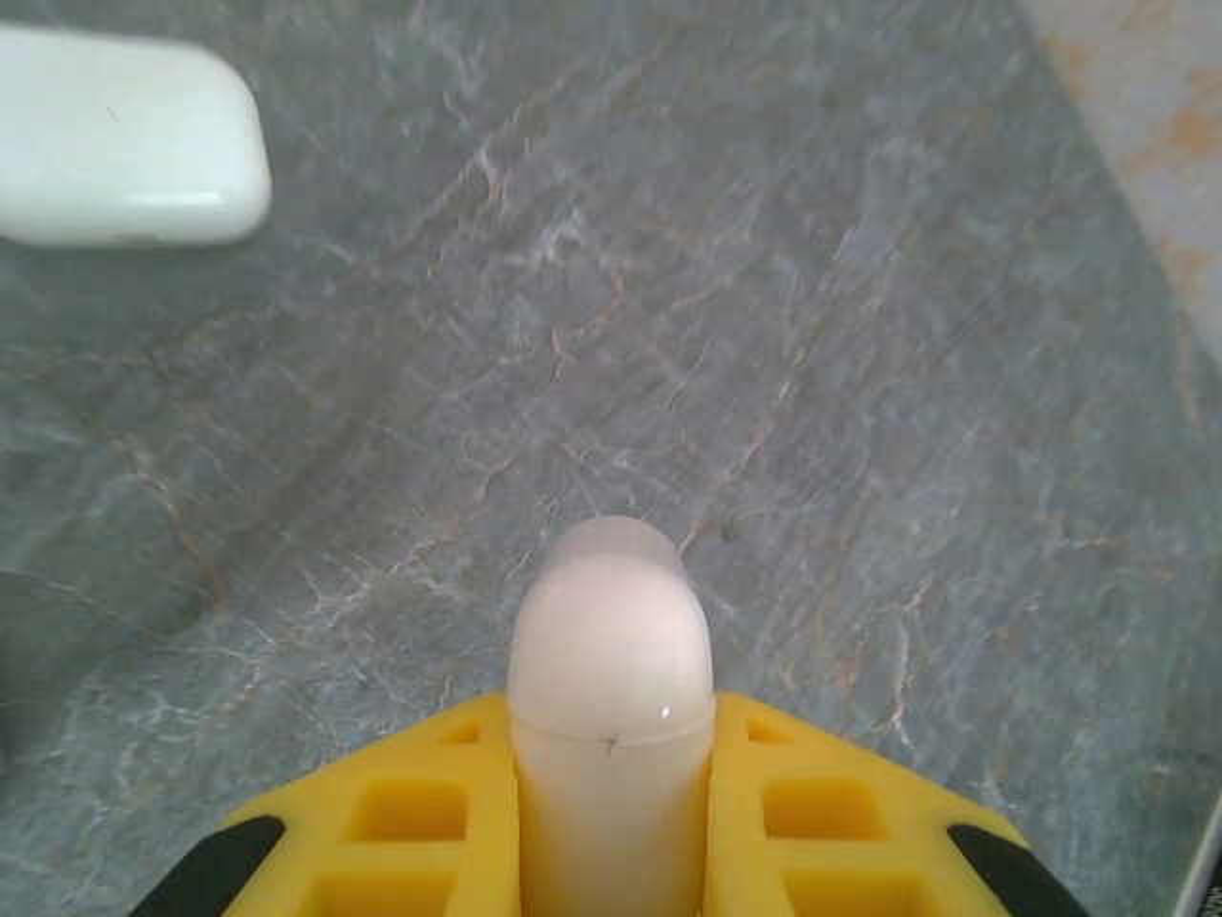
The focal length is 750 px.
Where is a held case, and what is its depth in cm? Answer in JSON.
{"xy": [611, 669], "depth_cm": 7.2}
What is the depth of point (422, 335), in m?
0.198
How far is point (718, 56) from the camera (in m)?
0.278
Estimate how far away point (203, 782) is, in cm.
15.4
